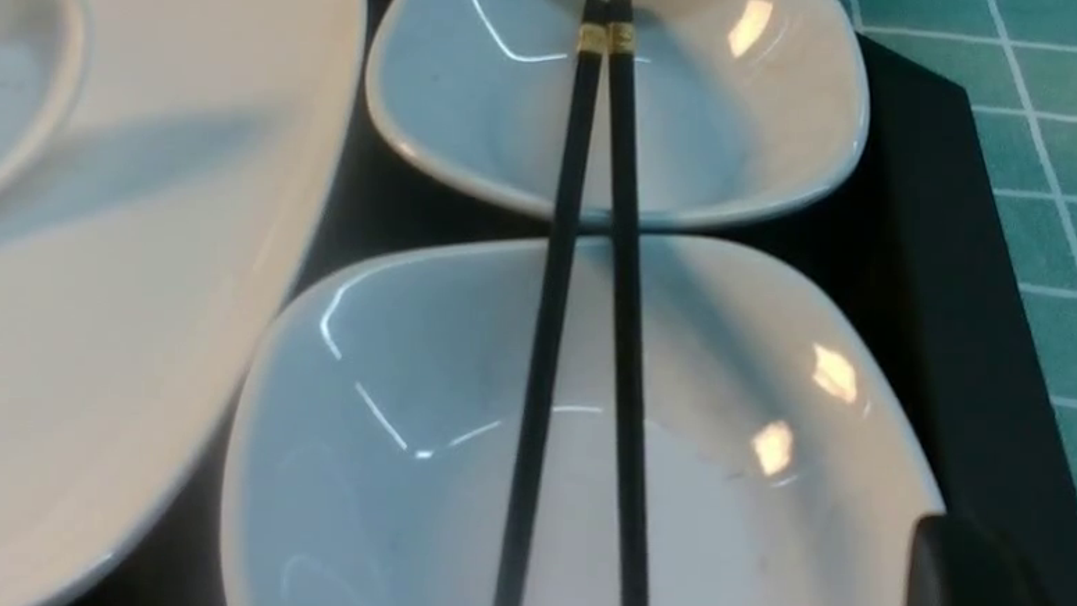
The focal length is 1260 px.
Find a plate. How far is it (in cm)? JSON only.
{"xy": [791, 487], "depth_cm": 26.2}
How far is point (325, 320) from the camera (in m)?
0.253
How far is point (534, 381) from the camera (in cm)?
26.4
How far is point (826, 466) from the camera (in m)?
0.254
